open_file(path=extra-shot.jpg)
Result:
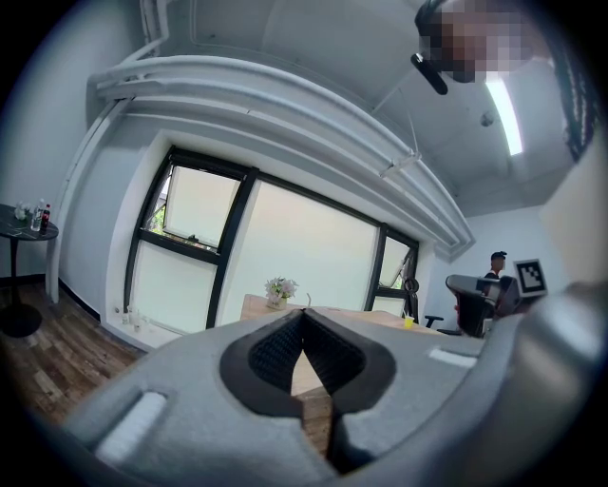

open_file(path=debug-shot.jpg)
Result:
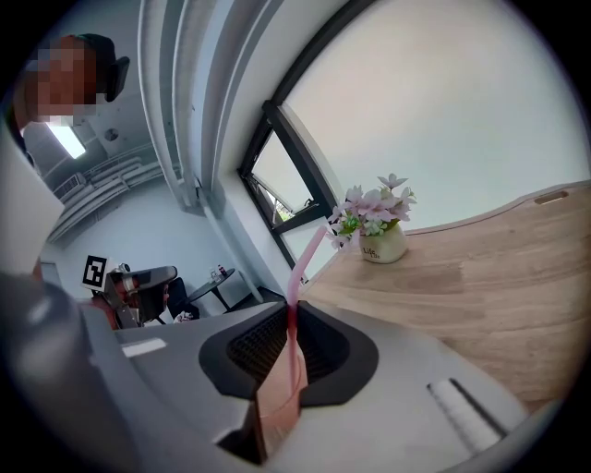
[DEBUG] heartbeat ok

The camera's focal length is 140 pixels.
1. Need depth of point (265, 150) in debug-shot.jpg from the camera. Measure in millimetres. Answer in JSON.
{"estimate_mm": 1183}
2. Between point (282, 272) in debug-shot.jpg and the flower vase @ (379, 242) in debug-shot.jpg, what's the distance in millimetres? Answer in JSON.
{"estimate_mm": 1450}
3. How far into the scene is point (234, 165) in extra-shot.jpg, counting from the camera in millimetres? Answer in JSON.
{"estimate_mm": 1182}
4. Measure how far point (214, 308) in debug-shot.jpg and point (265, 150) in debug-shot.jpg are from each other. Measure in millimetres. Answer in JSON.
{"estimate_mm": 2309}
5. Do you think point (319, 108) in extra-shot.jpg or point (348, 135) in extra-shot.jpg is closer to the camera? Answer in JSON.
{"estimate": "point (319, 108) in extra-shot.jpg"}
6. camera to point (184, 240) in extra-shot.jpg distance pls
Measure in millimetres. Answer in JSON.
{"estimate_mm": 1183}
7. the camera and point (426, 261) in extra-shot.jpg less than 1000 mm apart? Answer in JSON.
{"estimate": false}
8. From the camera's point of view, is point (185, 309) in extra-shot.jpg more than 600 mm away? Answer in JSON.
{"estimate": true}
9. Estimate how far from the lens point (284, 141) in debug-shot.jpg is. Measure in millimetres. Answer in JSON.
{"estimate_mm": 856}
